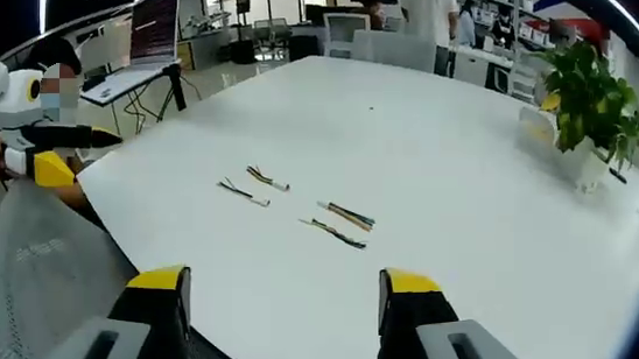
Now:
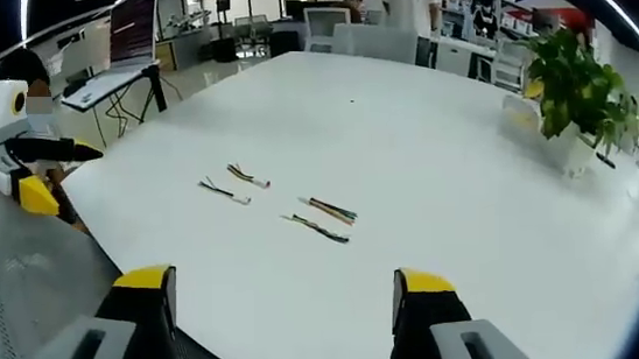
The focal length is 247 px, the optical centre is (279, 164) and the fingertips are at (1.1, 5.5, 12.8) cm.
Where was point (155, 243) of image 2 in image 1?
[172, 240]
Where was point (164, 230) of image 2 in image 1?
[182, 228]
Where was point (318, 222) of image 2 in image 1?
[336, 227]
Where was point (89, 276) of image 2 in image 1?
[103, 271]
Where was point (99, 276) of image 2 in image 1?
[114, 272]
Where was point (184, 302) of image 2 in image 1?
[197, 301]
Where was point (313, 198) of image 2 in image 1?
[332, 202]
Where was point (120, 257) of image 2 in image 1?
[136, 255]
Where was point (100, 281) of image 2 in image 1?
[115, 277]
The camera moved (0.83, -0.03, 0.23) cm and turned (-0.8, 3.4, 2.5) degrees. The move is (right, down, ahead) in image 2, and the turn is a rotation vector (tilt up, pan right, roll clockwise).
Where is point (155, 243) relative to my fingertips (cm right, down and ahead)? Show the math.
Same point in image 1: (172, 240)
Lens distortion: too large to triangulate
Depth ≈ 28.5 cm
Right of the camera ≈ -16.3 cm
Down from the camera ≈ 10.4 cm
From the fingertips = (right, down, depth) - fingertips = (-16.3, 10.4, 28.5) - (1.1, 5.5, 12.8) = (-17.4, 4.9, 15.7) cm
Is that point where the fingertips would close? no
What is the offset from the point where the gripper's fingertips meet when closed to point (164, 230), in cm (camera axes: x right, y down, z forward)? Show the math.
Same point in image 1: (182, 228)
Lens distortion: too large to triangulate
Depth ≈ 30.3 cm
Right of the camera ≈ -15.6 cm
Down from the camera ≈ 9.0 cm
From the fingertips = (right, down, depth) - fingertips = (-15.6, 9.0, 30.3) - (1.1, 5.5, 12.8) = (-16.7, 3.5, 17.5) cm
Is that point where the fingertips would close? no
